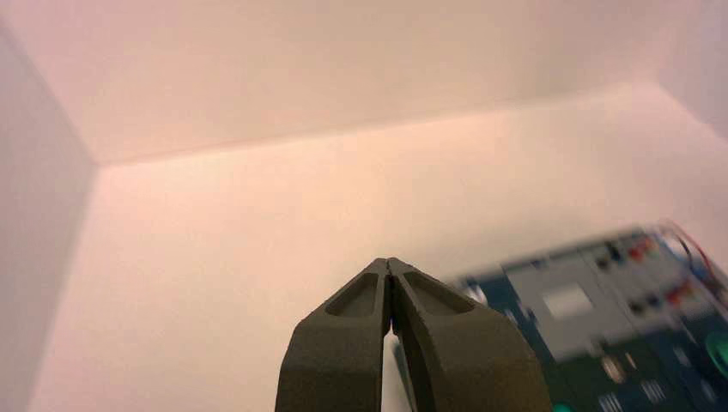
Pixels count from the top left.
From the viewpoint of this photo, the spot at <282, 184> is 603 millimetres away.
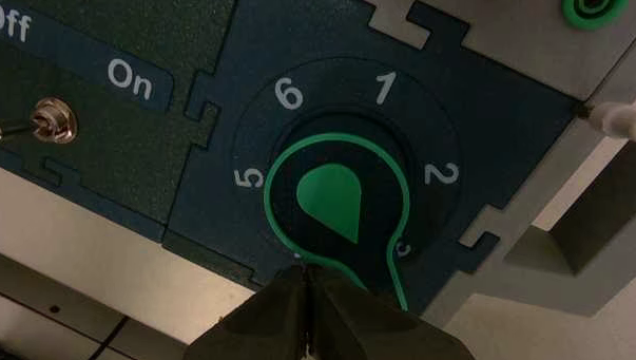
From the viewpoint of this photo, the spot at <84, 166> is 160 millimetres away.
